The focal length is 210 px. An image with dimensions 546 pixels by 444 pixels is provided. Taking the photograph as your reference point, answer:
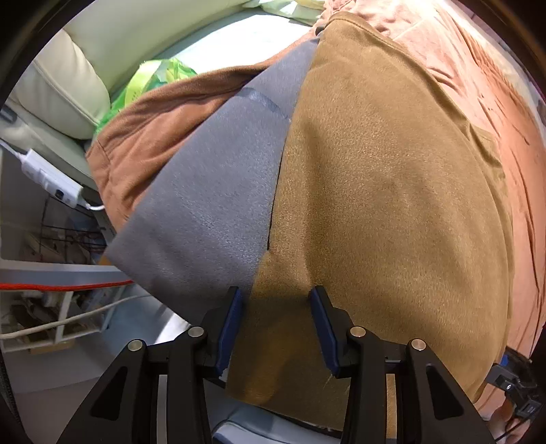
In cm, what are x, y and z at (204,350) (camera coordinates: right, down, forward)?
(-2.6, 4.3, 6.7)

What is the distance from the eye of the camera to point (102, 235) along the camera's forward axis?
379mm

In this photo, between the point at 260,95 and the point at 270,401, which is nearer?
the point at 270,401

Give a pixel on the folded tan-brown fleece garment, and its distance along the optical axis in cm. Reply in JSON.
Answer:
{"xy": [385, 178], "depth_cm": 11.9}

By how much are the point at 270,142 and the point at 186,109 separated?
3.89 inches

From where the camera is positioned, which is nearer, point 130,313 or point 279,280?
point 279,280

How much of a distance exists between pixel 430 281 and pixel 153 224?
174mm

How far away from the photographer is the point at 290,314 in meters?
0.12

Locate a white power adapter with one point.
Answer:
[51,178]

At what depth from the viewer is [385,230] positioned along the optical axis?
0.375ft

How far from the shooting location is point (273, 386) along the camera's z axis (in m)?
0.11

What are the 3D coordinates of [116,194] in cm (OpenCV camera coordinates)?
(-14.8, -3.9, 15.4)

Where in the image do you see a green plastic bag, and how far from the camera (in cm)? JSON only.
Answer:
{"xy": [149, 81], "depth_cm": 14.8}

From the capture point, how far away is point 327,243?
0.12 meters

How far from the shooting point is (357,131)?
0.415 feet

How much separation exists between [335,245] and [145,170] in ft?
0.54

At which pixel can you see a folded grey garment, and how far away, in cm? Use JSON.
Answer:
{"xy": [212, 191], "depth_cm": 12.1}

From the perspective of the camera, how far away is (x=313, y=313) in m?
0.10

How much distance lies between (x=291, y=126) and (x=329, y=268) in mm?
101

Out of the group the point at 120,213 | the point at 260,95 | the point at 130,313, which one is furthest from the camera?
the point at 130,313

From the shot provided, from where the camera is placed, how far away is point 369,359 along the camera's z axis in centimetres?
5.8
